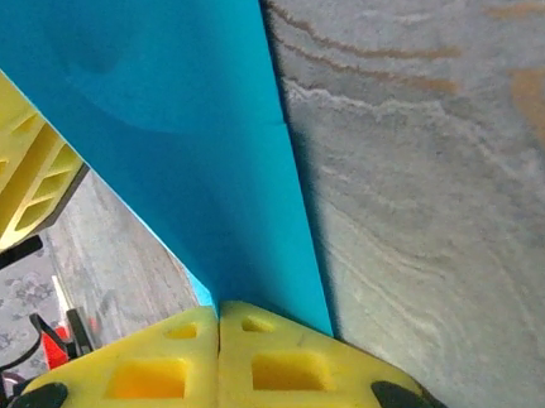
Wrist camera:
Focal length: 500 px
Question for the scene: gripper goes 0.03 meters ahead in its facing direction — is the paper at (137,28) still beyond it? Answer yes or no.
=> no
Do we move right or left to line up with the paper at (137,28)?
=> left
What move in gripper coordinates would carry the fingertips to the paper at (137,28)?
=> left: 0.014 meters; up: 0.053 meters; forward: 0.017 meters
